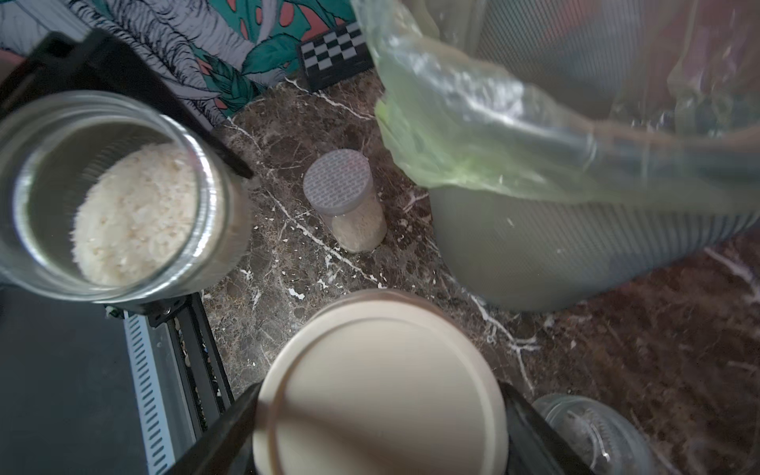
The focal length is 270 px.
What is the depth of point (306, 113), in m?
0.57
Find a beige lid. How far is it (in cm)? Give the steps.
Position in the image: (377, 386)
Opposite edges: (263, 382), (496, 382)
Apparent size = 496 - 263 = 233 px
Physical size ≈ 7.0 cm
Distance = focal length · physical size / apparent size = 270 · 7.0 / 233 = 8.1 cm
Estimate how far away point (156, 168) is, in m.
0.12
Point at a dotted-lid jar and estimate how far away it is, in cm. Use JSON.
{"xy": [342, 192], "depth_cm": 30.6}
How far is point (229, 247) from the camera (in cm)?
12.0
